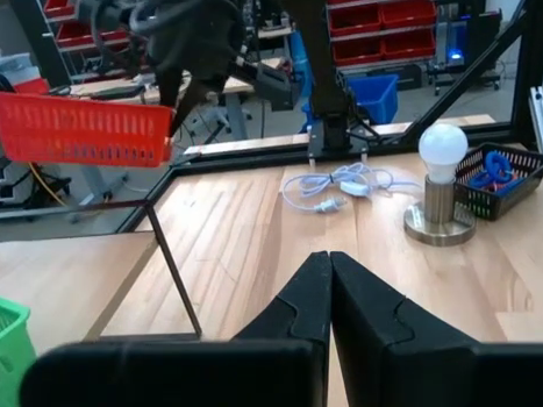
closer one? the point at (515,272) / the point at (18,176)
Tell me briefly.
Closer: the point at (515,272)
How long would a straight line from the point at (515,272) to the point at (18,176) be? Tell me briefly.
Just about 318 centimetres.
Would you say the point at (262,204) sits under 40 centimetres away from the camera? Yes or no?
No.
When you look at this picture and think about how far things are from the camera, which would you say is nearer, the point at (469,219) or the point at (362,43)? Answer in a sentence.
The point at (469,219) is closer.
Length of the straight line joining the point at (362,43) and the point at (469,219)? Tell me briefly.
Around 425 centimetres, point to point.
